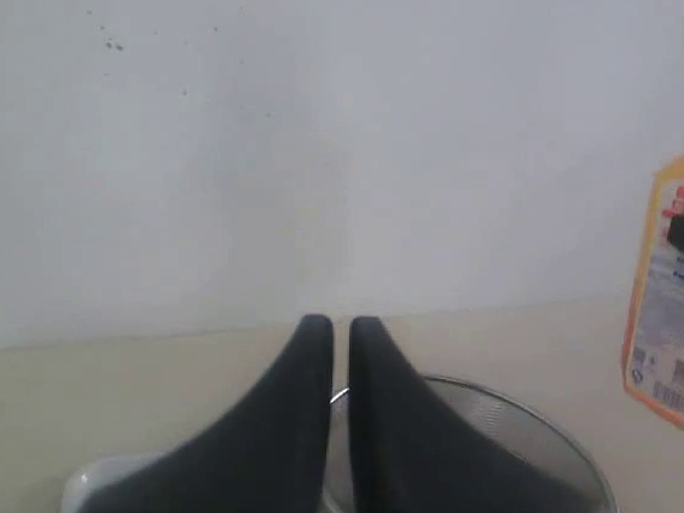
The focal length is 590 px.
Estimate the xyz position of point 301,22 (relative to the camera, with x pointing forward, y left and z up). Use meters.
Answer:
(0.595, 0.041, 0.239)

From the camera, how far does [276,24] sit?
590 mm

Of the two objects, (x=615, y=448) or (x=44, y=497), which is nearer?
(x=44, y=497)

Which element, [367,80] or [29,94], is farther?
[367,80]

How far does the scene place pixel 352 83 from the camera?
64.0 cm

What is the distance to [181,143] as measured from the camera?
61.2 cm

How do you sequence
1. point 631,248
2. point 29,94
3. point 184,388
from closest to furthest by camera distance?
1. point 29,94
2. point 184,388
3. point 631,248

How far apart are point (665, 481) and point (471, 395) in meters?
0.206

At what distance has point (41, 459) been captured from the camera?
512 millimetres

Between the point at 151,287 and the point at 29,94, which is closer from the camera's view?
the point at 29,94

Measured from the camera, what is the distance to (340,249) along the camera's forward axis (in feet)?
2.395

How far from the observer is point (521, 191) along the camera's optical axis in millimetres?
778

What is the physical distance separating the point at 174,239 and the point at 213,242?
4.2cm

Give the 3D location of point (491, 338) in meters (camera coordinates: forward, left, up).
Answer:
(0.784, -0.195, -0.107)

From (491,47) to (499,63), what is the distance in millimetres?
23

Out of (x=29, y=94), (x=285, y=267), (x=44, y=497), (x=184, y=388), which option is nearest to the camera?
(x=44, y=497)

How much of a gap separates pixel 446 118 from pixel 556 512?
67.4 centimetres

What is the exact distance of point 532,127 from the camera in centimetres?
73.8

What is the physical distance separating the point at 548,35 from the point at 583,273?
1.193ft

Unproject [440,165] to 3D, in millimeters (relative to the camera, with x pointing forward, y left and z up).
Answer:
(721, -121, 111)

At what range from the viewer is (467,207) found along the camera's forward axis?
0.761 m

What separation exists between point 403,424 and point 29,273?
24.97 inches

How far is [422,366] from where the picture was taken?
0.699 metres
